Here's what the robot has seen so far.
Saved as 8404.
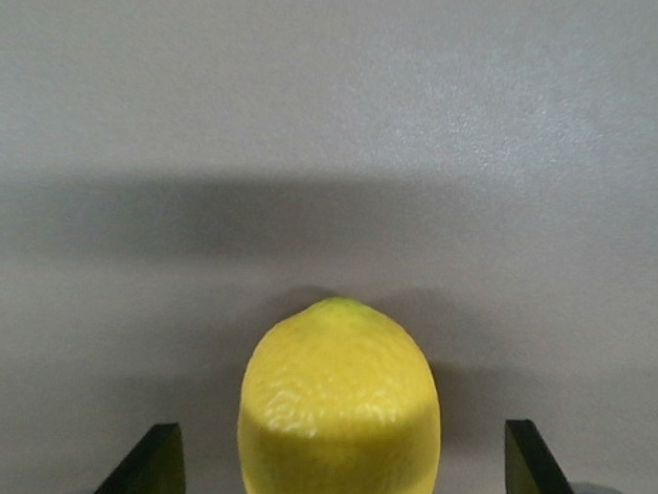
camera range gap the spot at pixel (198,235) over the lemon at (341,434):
51 mm
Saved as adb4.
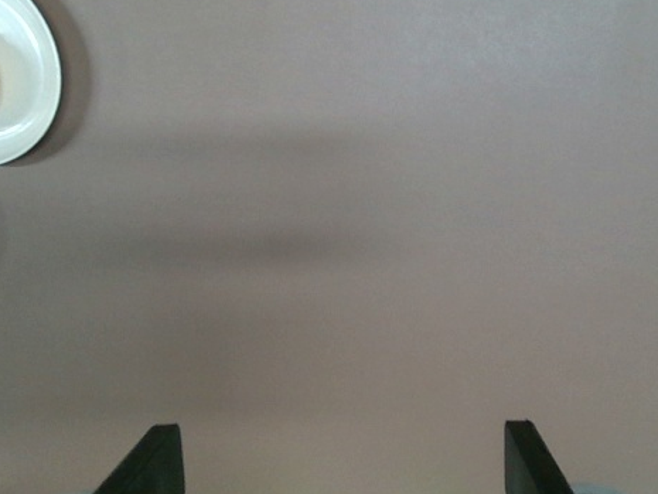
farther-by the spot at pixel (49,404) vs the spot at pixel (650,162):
164 mm
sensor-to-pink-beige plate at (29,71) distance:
561 mm
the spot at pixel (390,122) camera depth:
541 mm
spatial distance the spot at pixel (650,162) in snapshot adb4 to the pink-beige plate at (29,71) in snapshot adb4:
629 mm
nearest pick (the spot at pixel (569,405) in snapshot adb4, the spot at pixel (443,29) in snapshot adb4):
the spot at pixel (443,29) in snapshot adb4
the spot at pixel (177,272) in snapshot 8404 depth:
215 mm
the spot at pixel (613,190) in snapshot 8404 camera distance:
192 mm
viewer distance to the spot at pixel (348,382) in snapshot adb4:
636 mm
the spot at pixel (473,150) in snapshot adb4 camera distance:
541 mm
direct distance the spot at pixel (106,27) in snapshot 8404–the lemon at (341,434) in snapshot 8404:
164 mm
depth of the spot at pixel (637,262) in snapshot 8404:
195 mm
